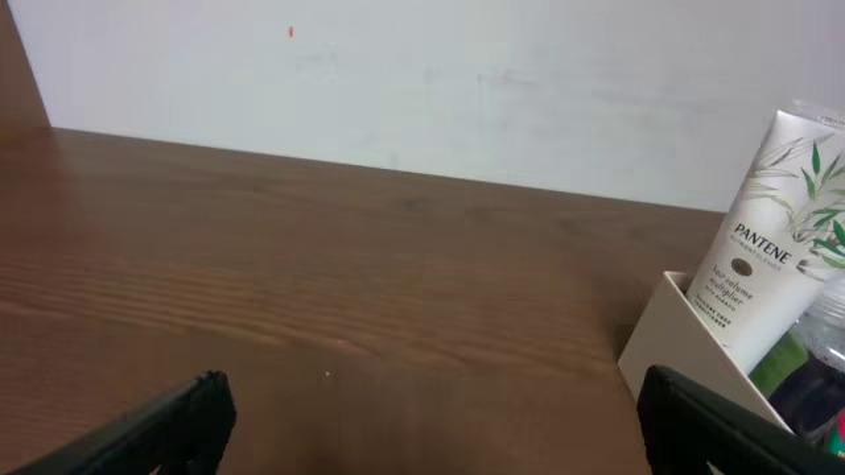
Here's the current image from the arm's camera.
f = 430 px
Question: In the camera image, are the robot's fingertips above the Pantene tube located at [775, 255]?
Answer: No

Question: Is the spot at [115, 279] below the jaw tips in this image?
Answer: No

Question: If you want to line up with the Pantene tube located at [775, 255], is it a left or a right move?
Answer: Right

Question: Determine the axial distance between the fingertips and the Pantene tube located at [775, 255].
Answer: Roughly 5 in

